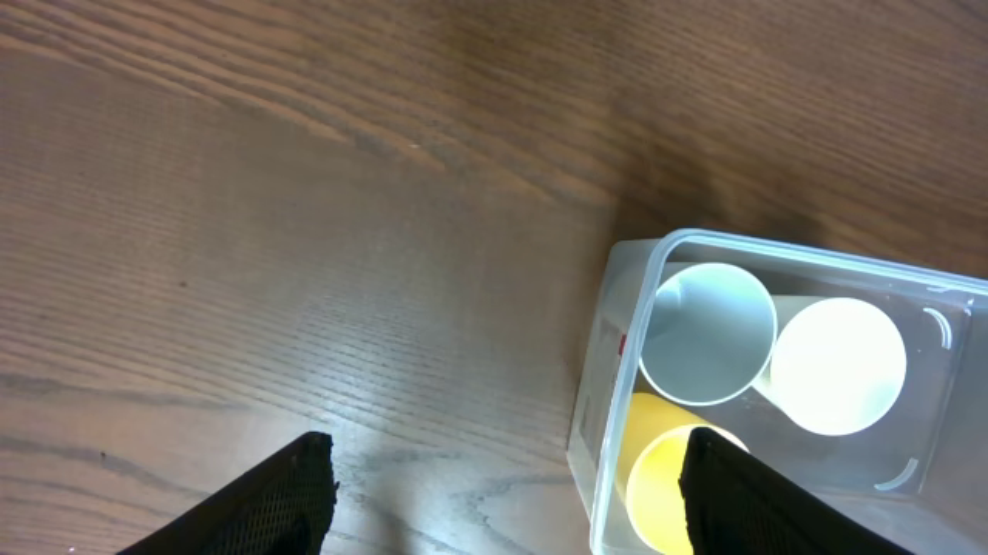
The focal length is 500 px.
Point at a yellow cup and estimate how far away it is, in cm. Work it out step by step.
Position in the image: (659, 426)
Edge pixels: (634, 528), (693, 415)
Apparent size = sqrt((693 - 634)^2 + (528 - 415)^2) = 127 px
Real size: about 6.9 cm
Distance from the camera = focal length * real size / apparent size = 500 * 6.9 / 127 = 27.2 cm
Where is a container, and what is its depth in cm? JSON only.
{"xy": [897, 472], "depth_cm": 39.4}
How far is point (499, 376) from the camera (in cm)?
34.4
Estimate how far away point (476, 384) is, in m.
0.342
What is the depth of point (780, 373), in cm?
27.4
